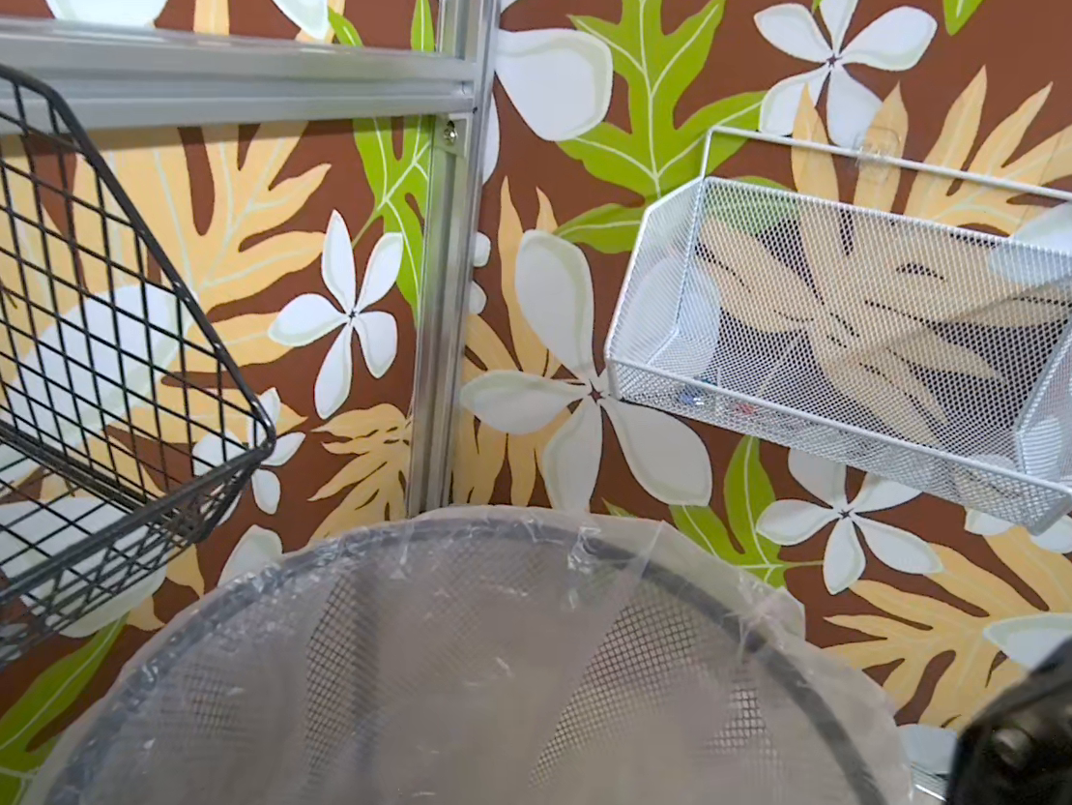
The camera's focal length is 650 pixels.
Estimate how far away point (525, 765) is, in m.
0.309
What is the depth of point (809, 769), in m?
0.216
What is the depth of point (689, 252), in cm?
49.0
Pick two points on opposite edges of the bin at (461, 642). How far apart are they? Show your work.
Physical span ~ 23.8 cm
Edges: (34, 793), (906, 793)
Span in the image = 906 - 34 = 872 px
